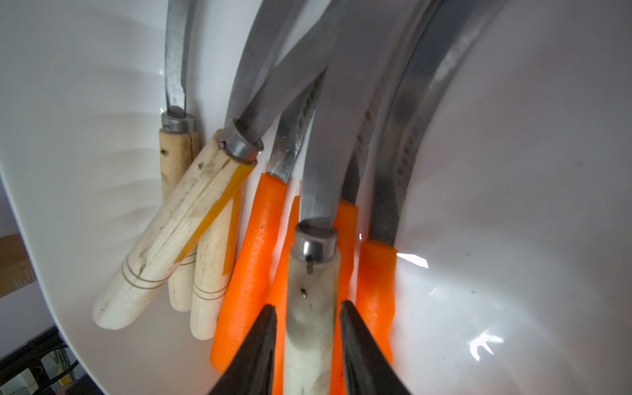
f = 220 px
- If the camera faces along -z, as in OpenGL, which would have the larger z coordinate, the grey-bladed small sickle at pixel x=459, y=21 or the orange-handled sickle at pixel x=249, y=287?
= the grey-bladed small sickle
- If both were the same real size, which would look bigger in the photo: the orange-handled sickle at pixel x=249, y=287 or the grey-bladed small sickle at pixel x=459, y=21?
= the grey-bladed small sickle
- Turned upside down by a half turn, would the image show the grey-bladed small sickle at pixel x=459, y=21 in its right half?
= no
- Going to the grey-bladed small sickle at pixel x=459, y=21 after the orange-handled sickle at pixel x=249, y=287, would the gripper head left or right?
= right
- Rotate this image 180 degrees: would the orange-handled sickle at pixel x=249, y=287 then appear lower than the grey-bladed small sickle at pixel x=459, y=21?
= no
